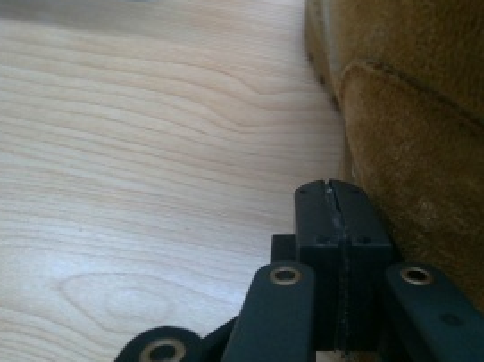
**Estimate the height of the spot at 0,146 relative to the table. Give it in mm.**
Its height is 0 mm.

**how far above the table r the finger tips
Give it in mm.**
The tips are 46 mm up.

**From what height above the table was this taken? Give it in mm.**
The camera is at 143 mm.

